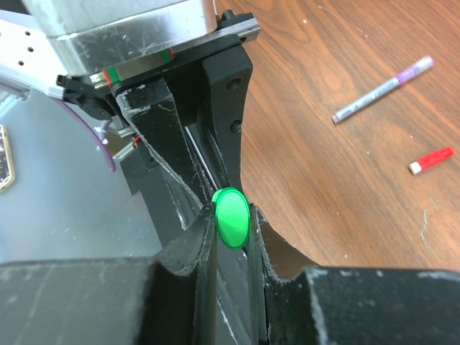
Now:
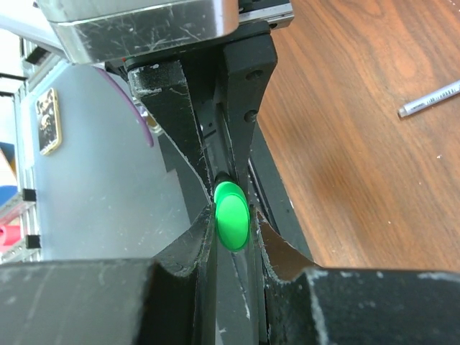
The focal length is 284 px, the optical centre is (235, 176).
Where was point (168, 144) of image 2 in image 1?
[132, 168]
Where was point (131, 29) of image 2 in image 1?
moved
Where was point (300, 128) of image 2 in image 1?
[252, 140]
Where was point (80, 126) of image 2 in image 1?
[35, 160]
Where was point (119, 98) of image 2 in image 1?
[76, 128]
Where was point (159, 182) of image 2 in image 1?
[124, 206]
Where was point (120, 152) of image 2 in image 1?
[81, 182]
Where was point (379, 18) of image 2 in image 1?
[307, 43]
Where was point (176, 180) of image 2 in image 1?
[142, 202]
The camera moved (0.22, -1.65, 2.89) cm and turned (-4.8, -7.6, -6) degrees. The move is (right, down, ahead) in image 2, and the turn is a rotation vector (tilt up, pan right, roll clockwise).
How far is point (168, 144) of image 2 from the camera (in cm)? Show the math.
Same point in image 1: (132, 168)
Lens distortion: small
Without the rotation = (132, 168) rotated by (4.8, 7.6, 6) degrees = (175, 136)
Disparity in y = 136 - 144 = -8 px, too small to triangulate
Depth by eye ~ 44.7 cm
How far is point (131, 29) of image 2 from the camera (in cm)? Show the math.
Same point in image 1: it moved, so can't triangulate
Depth by eye ~ 6.0 cm
